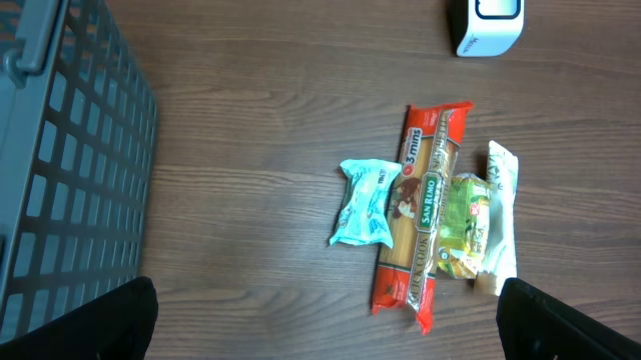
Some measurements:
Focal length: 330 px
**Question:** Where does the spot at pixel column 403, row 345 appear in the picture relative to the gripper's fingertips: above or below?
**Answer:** below

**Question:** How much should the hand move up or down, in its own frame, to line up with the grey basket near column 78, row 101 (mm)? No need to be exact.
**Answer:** 20 millimetres up

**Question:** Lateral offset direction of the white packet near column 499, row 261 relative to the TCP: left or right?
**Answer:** right

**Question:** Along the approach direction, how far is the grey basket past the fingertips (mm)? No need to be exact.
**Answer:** 167 millimetres

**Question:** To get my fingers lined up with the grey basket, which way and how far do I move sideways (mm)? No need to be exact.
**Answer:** 179 millimetres left

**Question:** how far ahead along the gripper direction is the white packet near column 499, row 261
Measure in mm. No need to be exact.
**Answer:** 260 millimetres

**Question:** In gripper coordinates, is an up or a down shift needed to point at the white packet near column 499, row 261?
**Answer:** down

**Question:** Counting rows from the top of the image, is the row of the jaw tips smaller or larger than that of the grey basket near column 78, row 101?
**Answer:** larger

